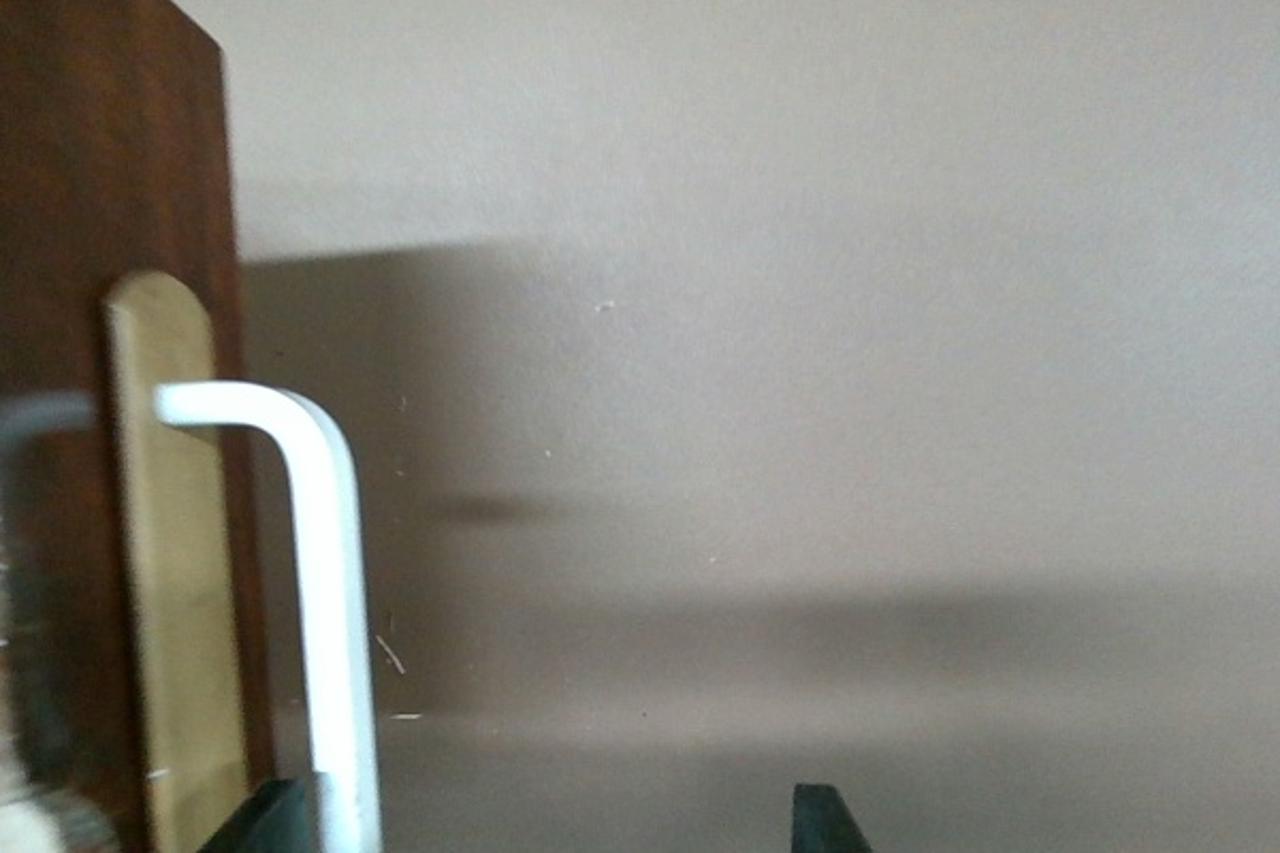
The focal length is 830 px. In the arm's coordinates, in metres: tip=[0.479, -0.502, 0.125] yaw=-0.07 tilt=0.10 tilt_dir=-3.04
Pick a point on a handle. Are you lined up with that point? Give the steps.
Handle: at (331, 674)
Where the gripper would land: (611, 624)
Gap right in the picture ≈ -0.036 m
Gap up in the picture ≈ 0.032 m, after correcting for the viewing angle (in raw pixels, the point is below the landing spot)
Picture right, in the arm's axes = (cos(yaw), sin(yaw)) = (cos(-0.07), sin(-0.07)) = (0.998, -0.070)
Picture up, in the arm's axes = (-sin(yaw), cos(yaw)) = (0.070, 0.998)
Move = gap right · picture right + gap up · picture up = -0.036 · (0.998, -0.070) + 0.032 · (0.070, 0.998) = (-0.034, 0.034) m
Goal = tip + move = (0.479, -0.502) + (-0.034, 0.034) = (0.445, -0.468) m
Length of the move = √((-0.034)² + 0.034²) = 0.048 m
Lined up (within 0.02 m)? 0.048 ≥ 0.02, so no
